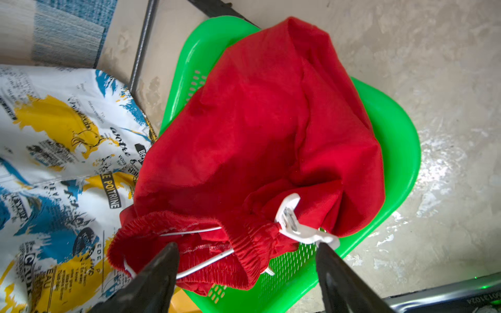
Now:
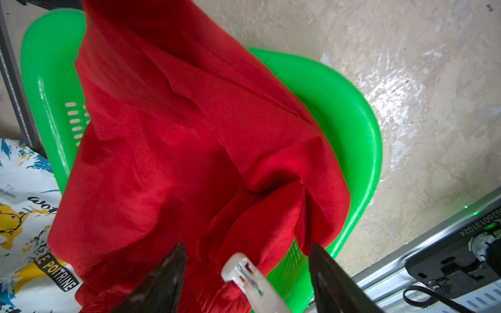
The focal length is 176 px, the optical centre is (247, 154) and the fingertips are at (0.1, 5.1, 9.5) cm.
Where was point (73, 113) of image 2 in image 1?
[195, 78]
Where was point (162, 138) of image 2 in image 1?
[245, 117]
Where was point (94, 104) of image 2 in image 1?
[215, 77]
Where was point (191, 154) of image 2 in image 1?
[257, 138]
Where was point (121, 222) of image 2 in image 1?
[189, 166]
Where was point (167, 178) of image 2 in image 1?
[235, 146]
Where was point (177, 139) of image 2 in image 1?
[255, 122]
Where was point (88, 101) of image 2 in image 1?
[212, 73]
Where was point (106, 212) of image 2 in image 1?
[183, 155]
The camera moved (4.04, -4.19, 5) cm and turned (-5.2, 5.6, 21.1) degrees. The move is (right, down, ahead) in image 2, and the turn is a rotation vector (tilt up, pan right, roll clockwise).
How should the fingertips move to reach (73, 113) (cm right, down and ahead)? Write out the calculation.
Match in image 1: (195, 78)
Lens distortion: small
Corrected for the turn = (195, 78) rotated by (5.2, -5.6, -21.1) degrees = (144, 84)
Shift in x = 144 - 73 = 71 px
Pixels from centre = 144 - 247 = -103 px
Depth = (focal length * move right - pixels from centre * move ahead) / shift = (176 * 4.04 - (-103) * 5) / 71 = (711.04 - (-515)) / 71 = 1226.04 / 71 = 17.3 cm
Right of the camera ≈ -17.2 cm
Down from the camera ≈ -3.8 cm
From the fingertips = (right, down, depth) - fingertips = (-17.2, -3.8, 17.3) - (0.1, 5.1, 9.5) = (-17.3, -8.9, 7.8) cm
Between the fingers? no
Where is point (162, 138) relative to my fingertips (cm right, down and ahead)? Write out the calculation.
Match in image 1: (245, 117)
Lens distortion: small
Corrected for the turn = (245, 117) rotated by (5.2, -5.6, -21.1) degrees = (211, 106)
Shift in x = 211 - 162 = 49 px
Pixels from centre = 211 - 247 = -36 px
Depth = (focal length * move right - pixels from centre * move ahead) / shift = (176 * 4.04 - (-36) * 5) / 49 = (711.04 - (-180)) / 49 = 891.04 / 49 = 18.2 cm
Right of the camera = (x - centre x) * depth / focal length = (162 - 247) * 18.2 / 176 = -8.8 cm
Down from the camera = (y - centre y) * depth / focal length = (138 - 154) * 18.2 / 176 = -1.7 cm
From the fingertips = (right, down, depth) - fingertips = (-8.8, -1.7, 18.2) - (0.1, 5.1, 9.5) = (-8.9, -6.8, 8.7) cm
Between the fingers? no
